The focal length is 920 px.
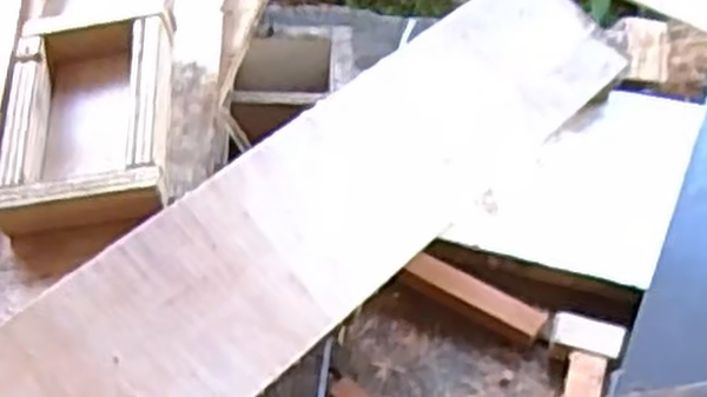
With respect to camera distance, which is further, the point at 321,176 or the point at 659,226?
the point at 659,226

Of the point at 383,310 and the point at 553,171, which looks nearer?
the point at 383,310

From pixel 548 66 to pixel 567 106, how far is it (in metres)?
0.036

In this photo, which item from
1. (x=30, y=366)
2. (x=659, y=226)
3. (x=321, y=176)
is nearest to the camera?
(x=30, y=366)

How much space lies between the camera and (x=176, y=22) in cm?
69.9

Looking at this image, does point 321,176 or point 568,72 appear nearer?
point 321,176

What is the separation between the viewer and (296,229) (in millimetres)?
570

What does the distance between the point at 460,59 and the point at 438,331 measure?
0.667 ft

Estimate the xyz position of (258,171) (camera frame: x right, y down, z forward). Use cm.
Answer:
(-6.0, -1.7, 57.4)

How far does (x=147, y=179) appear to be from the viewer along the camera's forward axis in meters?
0.543

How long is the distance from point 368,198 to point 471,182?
9.0cm

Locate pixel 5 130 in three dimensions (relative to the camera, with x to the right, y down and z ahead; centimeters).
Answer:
(-22.7, -4.6, 58.2)

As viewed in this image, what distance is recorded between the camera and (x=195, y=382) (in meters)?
0.482

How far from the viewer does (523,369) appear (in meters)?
0.625

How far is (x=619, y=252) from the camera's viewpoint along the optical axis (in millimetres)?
677

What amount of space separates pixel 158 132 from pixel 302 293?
0.466 feet

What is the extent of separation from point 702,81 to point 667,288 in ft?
0.717

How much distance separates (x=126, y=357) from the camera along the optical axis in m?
0.472

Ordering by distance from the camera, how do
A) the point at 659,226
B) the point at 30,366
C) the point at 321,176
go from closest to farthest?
the point at 30,366
the point at 321,176
the point at 659,226

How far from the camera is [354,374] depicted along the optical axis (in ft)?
2.014

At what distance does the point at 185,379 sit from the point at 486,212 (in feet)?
0.946

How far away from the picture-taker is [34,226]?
0.554 m

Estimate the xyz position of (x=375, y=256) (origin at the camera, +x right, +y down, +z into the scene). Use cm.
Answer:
(1.2, 3.7, 58.8)
